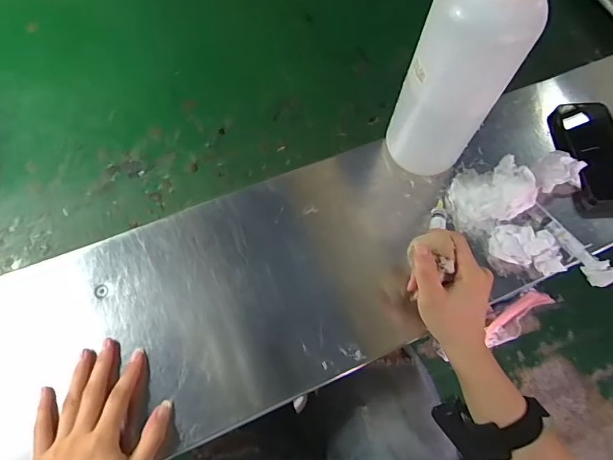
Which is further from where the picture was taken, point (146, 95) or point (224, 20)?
point (224, 20)

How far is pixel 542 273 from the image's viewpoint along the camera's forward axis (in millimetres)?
489

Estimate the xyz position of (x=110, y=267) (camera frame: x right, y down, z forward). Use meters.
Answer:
(-0.212, 0.040, 0.467)

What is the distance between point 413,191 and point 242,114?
0.249 meters

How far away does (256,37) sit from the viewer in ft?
2.198

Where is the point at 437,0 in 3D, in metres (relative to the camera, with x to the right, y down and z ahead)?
(0.111, -0.195, 0.368)

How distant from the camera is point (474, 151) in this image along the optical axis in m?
0.551

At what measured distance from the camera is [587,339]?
1461 millimetres

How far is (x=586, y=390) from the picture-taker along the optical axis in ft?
3.780

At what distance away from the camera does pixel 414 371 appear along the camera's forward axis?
0.526 metres

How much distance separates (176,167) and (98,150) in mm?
104

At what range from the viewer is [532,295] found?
82.4cm

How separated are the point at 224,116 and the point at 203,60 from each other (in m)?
0.125

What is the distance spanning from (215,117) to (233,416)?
1.225ft

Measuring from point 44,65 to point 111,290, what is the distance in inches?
14.35

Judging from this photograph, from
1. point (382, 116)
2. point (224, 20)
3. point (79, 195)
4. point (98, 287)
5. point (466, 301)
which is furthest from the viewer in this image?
point (224, 20)

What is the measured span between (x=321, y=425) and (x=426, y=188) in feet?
1.099

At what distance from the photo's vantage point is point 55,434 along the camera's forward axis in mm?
387

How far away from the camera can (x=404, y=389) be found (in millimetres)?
510

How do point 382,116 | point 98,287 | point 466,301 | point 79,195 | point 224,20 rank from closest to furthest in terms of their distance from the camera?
point 466,301 < point 98,287 < point 79,195 < point 382,116 < point 224,20

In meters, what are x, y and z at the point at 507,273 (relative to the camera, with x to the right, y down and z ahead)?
(0.228, 0.050, 0.491)

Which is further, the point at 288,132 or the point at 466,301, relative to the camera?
the point at 288,132

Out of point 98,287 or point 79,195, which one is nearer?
point 98,287
